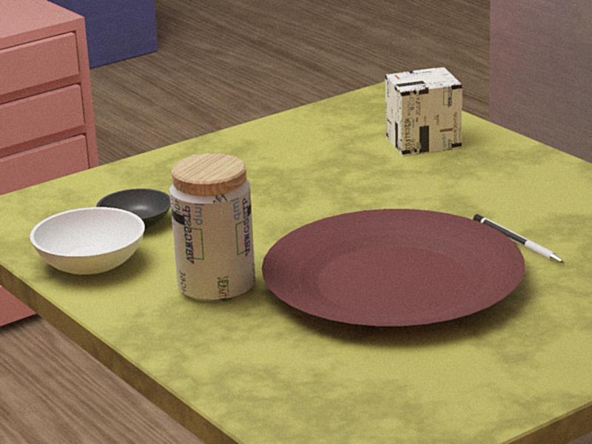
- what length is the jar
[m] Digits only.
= 0.14
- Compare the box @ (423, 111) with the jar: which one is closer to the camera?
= jar
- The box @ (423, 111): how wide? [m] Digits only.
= 0.09
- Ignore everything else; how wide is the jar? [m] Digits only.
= 0.07
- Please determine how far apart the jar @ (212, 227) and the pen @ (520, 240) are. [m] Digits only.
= 0.32
